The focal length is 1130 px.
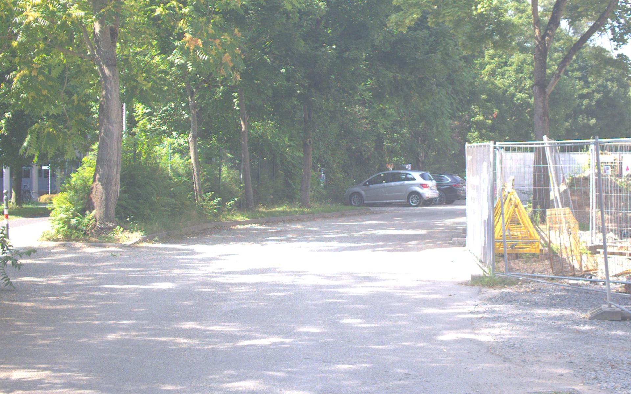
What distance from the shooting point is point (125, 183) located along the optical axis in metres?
23.0

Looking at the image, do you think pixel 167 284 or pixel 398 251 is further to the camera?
pixel 398 251

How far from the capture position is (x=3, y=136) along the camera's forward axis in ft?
121

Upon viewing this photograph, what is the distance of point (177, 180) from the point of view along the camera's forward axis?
25.2 metres

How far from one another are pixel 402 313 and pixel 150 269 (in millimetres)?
6043

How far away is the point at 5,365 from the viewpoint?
9023 millimetres

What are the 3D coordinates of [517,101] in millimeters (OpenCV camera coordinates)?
(12784, -5687, 70668)

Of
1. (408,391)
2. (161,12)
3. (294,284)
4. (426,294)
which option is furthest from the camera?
(161,12)

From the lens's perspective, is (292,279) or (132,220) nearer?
(292,279)

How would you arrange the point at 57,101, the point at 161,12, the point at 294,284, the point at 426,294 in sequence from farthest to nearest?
the point at 161,12, the point at 57,101, the point at 294,284, the point at 426,294

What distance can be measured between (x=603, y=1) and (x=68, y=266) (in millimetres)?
13538

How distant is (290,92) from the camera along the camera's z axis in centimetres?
3731

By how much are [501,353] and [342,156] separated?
41710 mm

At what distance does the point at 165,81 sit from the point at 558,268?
1108 centimetres

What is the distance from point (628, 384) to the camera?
887 cm

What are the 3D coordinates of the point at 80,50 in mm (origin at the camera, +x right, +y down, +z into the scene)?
(-5068, -3089, 24493)

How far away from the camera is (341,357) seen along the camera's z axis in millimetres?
9840

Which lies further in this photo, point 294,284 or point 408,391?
point 294,284

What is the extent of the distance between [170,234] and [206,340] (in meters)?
13.6

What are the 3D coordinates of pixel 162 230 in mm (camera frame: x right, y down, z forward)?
(-3200, 797, 23838)

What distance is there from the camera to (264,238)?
24.6 meters

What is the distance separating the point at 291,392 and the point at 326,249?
13.8 m

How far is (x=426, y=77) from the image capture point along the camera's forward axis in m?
36.8
